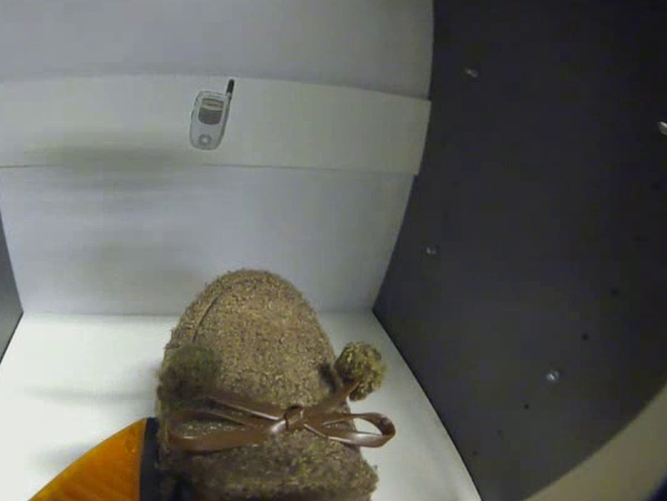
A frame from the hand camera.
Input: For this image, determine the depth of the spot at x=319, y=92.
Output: Approximately 0.279 metres.
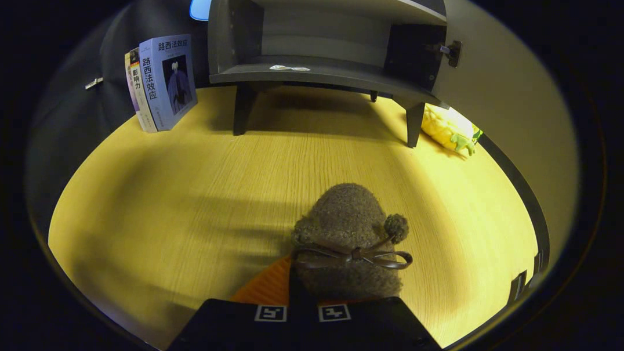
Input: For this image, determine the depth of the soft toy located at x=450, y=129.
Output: Approximately 0.298 metres.
